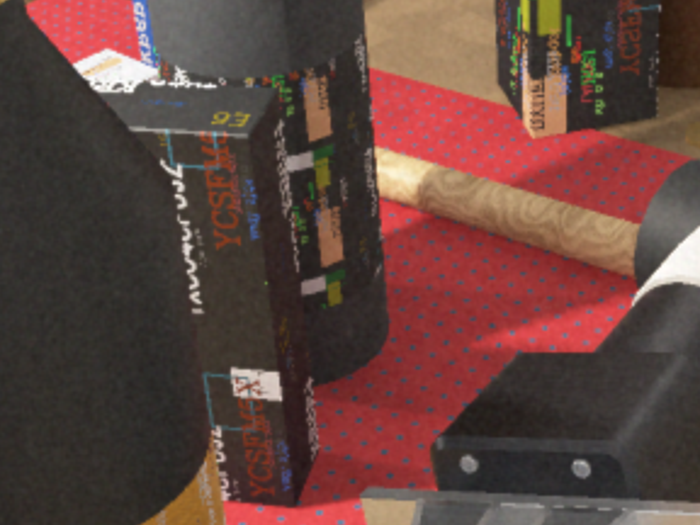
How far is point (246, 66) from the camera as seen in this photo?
65.1 centimetres

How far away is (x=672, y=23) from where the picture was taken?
930mm

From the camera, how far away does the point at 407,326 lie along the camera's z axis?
0.77 metres

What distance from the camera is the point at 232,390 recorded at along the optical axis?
0.65m

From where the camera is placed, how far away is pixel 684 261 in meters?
0.56

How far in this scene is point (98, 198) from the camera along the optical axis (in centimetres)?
40.5

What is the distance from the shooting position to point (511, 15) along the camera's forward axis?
90.6 cm
